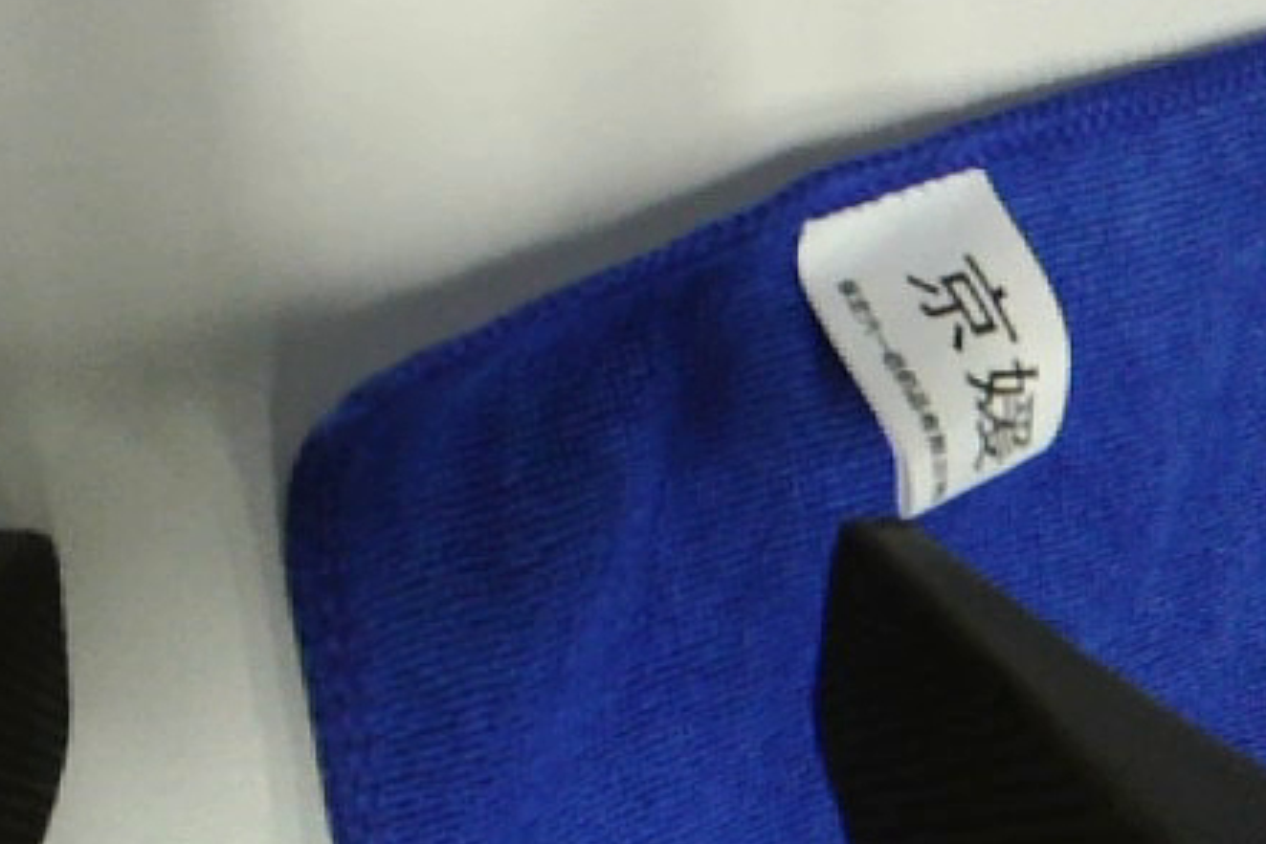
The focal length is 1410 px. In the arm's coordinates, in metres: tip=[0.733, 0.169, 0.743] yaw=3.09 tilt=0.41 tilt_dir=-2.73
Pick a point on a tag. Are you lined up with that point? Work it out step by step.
Tag: pixel (922, 279)
Spot straight below the gripper: (368, 558)
Offset right in the image ≈ 0.062 m
Offset up in the image ≈ 0.025 m
Image right, in the arm's axes = (cos(yaw), sin(yaw)) = (cos(3.09), sin(3.09)) = (-0.999, 0.052)
Image up, in the arm's axes = (-sin(yaw), cos(yaw)) = (-0.052, -0.999)
Move = offset right × image right + offset up × image up = 0.062 × (-0.999, 0.052) + 0.025 × (-0.052, -0.999) = (-0.063, -0.022) m
Target = tip + move = (0.733, 0.169) + (-0.063, -0.022) = (0.670, 0.147) m
Length of the move = √((-0.063)² + (-0.022)²) = 0.067 m
Lined up (within 0.02 m)? 0.067 ≥ 0.02, so no
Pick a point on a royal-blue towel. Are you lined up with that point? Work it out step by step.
Royal-blue towel: pixel (566, 521)
Spot straight below the gripper: (368, 558)
Offset right in the image ≈ 0.021 m
Offset up in the image ≈ 0.002 m
Image right, in the arm's axes = (cos(yaw), sin(yaw)) = (cos(3.09), sin(3.09)) = (-0.999, 0.052)
Image up, in the arm's axes = (-sin(yaw), cos(yaw)) = (-0.052, -0.999)
Move = offset right × image right + offset up × image up = 0.021 × (-0.999, 0.052) + 0.002 × (-0.052, -0.999) = (-0.021, -0.001) m
Target = tip + move = (0.733, 0.169) + (-0.021, -0.001) = (0.712, 0.168) m
Length of the move = √((-0.021)² + (-0.001)²) = 0.021 m
Lined up (within 0.02 m)? 0.021 ≥ 0.02, so no
